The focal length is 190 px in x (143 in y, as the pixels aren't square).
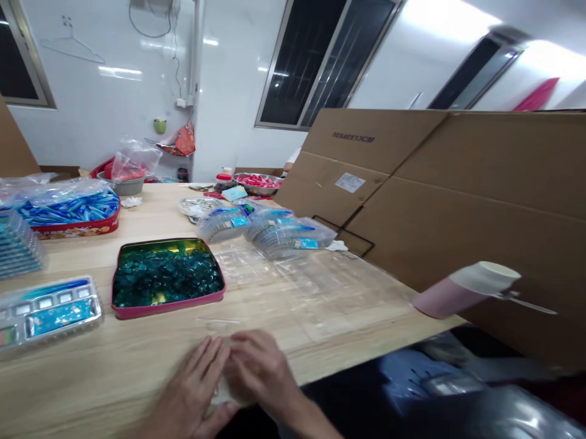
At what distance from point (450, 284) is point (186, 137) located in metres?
1.85

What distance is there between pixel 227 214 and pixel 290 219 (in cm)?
24.1

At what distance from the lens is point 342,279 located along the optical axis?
66.0 centimetres

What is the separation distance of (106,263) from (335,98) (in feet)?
10.55

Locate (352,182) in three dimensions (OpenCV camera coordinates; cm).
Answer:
(18.1, -16.6, 80.5)

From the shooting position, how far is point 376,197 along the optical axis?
2.507ft

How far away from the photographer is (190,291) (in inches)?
14.64

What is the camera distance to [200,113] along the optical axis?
1.41m

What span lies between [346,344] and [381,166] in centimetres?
62.7

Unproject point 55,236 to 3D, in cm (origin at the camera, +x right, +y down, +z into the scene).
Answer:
(-71.1, 7.3, 35.9)

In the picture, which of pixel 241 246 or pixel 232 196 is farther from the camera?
pixel 232 196

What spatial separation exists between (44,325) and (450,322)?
87.5 cm

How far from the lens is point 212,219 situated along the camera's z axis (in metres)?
0.56

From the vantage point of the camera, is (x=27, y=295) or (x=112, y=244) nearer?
(x=27, y=295)

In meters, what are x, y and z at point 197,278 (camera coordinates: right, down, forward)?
(-0.207, 0.185, 0.398)

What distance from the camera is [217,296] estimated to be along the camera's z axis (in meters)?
0.40

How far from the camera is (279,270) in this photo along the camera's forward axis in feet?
1.93

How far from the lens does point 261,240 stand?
64.2cm

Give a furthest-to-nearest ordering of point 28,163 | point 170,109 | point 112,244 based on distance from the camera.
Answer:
point 170,109 > point 28,163 > point 112,244

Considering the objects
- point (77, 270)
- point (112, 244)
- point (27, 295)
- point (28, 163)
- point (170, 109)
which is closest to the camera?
point (27, 295)

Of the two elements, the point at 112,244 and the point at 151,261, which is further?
the point at 112,244

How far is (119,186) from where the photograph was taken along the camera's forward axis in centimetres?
64.2

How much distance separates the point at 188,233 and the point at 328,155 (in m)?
0.66
